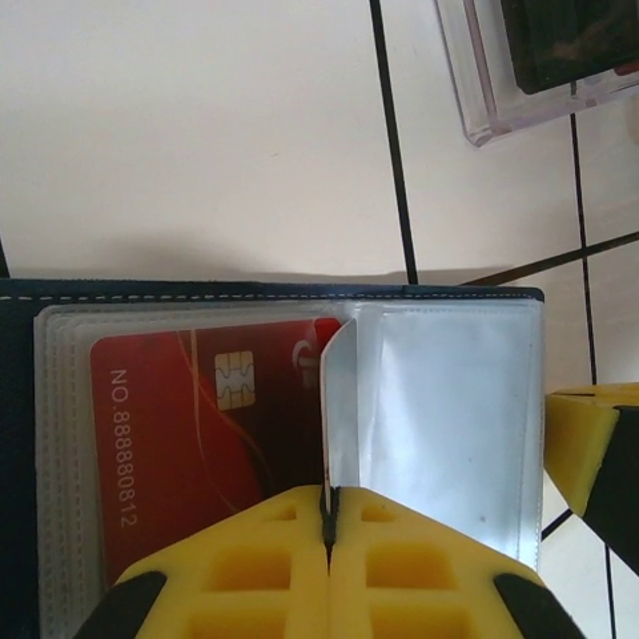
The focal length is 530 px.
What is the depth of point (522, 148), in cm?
18.0
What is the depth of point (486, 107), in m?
0.164
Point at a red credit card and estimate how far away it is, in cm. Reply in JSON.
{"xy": [208, 418], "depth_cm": 9.5}
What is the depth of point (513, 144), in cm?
17.7
